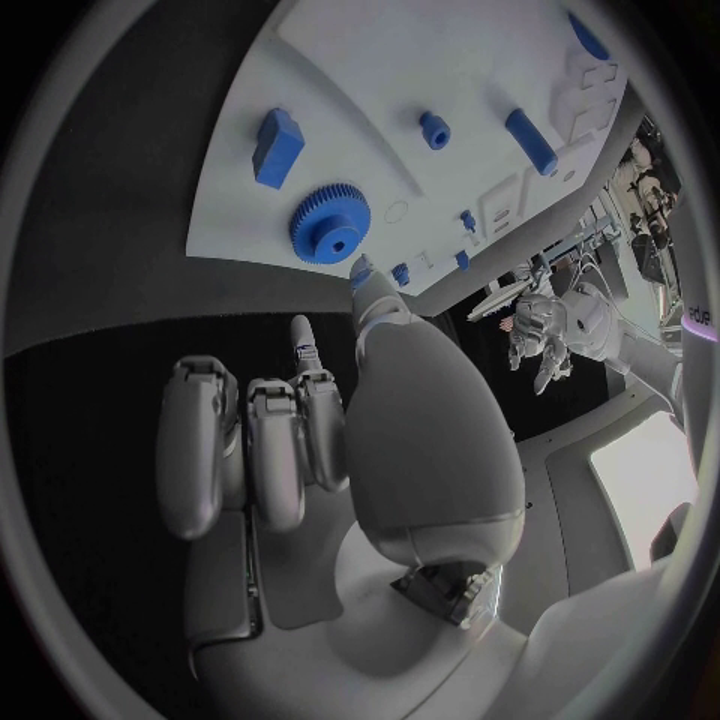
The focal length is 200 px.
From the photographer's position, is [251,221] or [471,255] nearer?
[251,221]

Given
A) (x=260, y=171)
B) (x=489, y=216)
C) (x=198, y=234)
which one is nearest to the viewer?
(x=260, y=171)

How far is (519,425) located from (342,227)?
338.9 cm

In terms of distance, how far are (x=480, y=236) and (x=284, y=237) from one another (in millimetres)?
281

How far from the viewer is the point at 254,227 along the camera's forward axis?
0.375 feet

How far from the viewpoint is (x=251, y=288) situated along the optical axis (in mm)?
176

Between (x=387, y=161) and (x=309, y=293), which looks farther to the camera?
(x=309, y=293)

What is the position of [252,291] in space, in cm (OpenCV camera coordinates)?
(-10.0, -5.3, 18.1)

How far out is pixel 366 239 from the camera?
17.8 centimetres

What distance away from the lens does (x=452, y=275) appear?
0.38m

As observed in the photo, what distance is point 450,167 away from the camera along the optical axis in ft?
0.39

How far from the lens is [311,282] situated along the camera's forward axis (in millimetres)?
214

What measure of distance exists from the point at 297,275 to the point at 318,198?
0.09 metres

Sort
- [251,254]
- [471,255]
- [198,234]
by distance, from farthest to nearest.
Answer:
[471,255]
[251,254]
[198,234]

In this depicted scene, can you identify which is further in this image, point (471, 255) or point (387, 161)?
point (471, 255)

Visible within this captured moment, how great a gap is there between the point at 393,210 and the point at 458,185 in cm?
6.4

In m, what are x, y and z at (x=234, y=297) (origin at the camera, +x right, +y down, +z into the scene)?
(-0.117, -0.048, 0.174)

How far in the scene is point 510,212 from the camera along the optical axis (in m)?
0.19

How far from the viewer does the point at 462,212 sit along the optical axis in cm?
18.3

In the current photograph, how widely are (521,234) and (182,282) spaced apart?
0.54 metres

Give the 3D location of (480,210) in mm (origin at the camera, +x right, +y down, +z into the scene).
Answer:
(148, -139, 184)

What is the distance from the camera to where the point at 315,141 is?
8.2 cm

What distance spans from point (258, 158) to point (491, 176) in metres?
0.20
